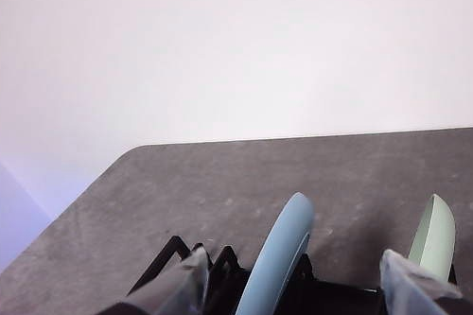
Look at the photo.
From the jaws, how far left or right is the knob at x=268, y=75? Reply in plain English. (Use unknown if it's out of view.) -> unknown
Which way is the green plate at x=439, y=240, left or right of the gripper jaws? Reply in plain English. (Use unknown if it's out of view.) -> Relative to the end effector, the green plate at x=439, y=240 falls on the right.
